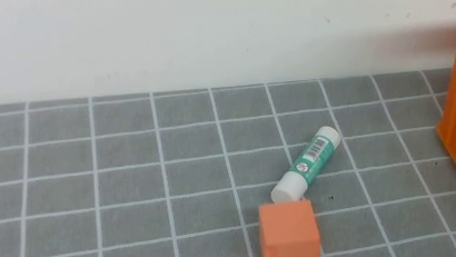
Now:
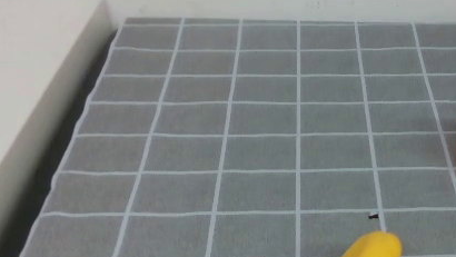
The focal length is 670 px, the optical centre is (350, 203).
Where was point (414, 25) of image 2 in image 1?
[211, 91]
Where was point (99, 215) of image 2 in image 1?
out of view
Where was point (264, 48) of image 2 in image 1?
[55, 139]
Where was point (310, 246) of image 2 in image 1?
out of view
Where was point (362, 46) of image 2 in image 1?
[159, 125]
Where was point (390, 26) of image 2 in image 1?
[188, 95]
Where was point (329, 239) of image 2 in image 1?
out of view
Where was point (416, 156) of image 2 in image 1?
out of view
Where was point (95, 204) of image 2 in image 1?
out of view
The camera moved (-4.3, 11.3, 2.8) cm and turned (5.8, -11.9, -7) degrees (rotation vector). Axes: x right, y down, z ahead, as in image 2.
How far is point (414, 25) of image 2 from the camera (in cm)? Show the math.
Same point in image 1: (211, 91)
Lens distortion: small
Without the rotation = (211, 91) rotated by (-5.8, 11.9, 7) degrees = (363, 154)
Parallax in y = 154 − 25 = 129 px
Pixels from centre = 154 − 203 = -49 px
Depth = (focal length × move down − pixels from centre × move ahead) / parallax = (670 × 11.3 − (-49) × 2.8) / 129 = (7571 − (-137.2)) / 129 = 7708.2 / 129 = 59.8 cm
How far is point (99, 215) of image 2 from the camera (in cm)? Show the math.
Same point in image 1: out of view, so can't triangulate
Depth ≈ 39.4 cm
